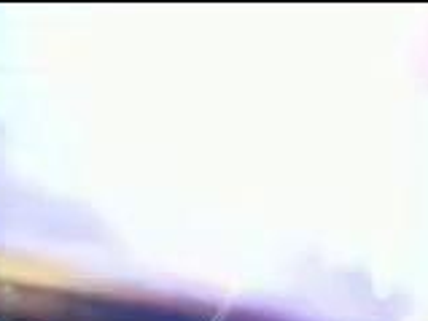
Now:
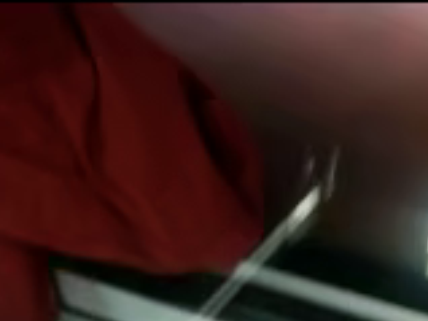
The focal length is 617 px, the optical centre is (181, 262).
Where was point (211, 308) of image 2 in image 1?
out of view
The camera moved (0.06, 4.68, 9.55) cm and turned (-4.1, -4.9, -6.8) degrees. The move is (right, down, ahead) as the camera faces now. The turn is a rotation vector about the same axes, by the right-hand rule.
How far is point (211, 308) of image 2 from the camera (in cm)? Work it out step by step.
Match in image 1: out of view, so can't triangulate
Depth by eye ≈ 37.1 cm
